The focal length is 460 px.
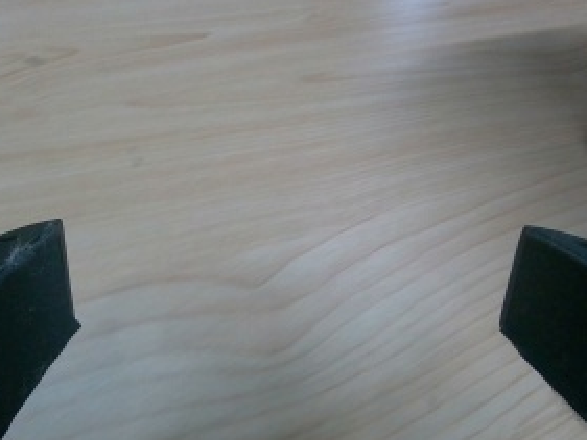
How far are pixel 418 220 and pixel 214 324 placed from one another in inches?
3.75

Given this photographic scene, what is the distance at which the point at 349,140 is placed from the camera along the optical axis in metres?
0.216

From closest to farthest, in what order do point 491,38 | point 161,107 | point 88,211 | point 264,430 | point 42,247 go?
point 42,247, point 264,430, point 88,211, point 161,107, point 491,38

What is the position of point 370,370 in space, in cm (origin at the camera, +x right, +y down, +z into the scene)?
(2.4, 4.8, 14.9)

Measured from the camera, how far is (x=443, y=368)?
0.503 feet

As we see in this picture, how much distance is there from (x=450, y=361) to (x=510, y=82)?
0.185 meters

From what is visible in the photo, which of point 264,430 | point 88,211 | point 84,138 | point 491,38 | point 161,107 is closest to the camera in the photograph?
point 264,430

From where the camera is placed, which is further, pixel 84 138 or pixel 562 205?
pixel 562 205

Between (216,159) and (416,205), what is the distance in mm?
87

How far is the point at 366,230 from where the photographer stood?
0.606ft

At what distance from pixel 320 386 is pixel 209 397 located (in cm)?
3.5

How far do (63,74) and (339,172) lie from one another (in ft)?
0.470

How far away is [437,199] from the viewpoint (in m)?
0.202

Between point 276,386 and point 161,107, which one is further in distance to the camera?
point 161,107

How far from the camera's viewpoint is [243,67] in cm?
23.9

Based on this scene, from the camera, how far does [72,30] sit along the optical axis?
237 millimetres

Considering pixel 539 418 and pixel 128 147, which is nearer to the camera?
pixel 539 418

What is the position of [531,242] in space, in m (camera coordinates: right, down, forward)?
(0.044, 0.004, 0.089)

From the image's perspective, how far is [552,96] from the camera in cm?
26.7

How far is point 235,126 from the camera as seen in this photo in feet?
0.688

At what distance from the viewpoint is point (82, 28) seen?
0.787 feet

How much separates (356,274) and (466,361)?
0.151 ft

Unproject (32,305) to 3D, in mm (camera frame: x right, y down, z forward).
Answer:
(-45, 15, 74)
